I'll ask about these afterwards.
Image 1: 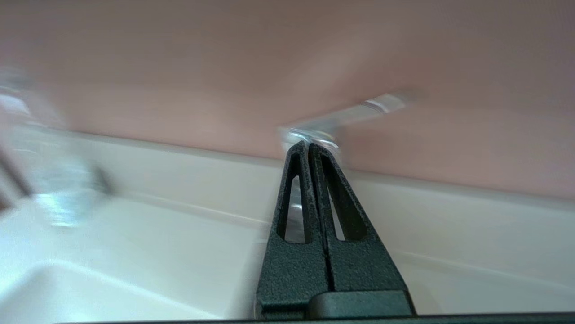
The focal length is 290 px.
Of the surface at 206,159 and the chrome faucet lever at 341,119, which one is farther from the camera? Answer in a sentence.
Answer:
My answer is the surface at 206,159.
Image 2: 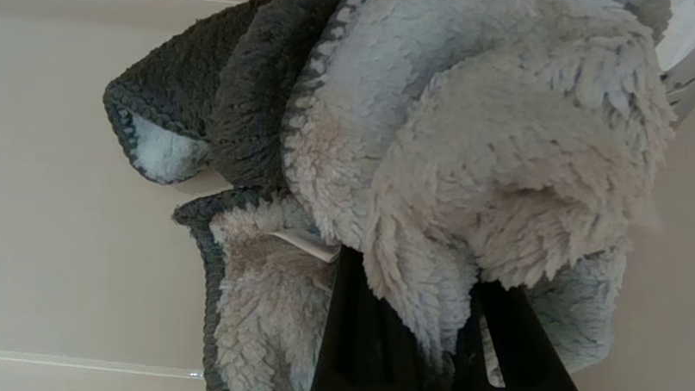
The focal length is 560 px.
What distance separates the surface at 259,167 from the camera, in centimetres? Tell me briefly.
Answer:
Approximately 12.1 cm.
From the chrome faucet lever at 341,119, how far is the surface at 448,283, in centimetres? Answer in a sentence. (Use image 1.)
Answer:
The distance is about 16.4 cm.
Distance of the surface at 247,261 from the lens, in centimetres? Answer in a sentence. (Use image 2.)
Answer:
The surface at 247,261 sits about 12.5 cm away.
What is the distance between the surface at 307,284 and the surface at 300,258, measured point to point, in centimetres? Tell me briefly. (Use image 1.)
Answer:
Looks like 0.8 cm.
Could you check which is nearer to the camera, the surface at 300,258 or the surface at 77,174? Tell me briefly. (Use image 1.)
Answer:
Looks like the surface at 300,258.
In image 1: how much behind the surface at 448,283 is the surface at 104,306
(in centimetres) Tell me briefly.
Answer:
Just about 4.0 cm.
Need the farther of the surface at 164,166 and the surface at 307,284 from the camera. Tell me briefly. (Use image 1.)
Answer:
The surface at 164,166, I'd say.
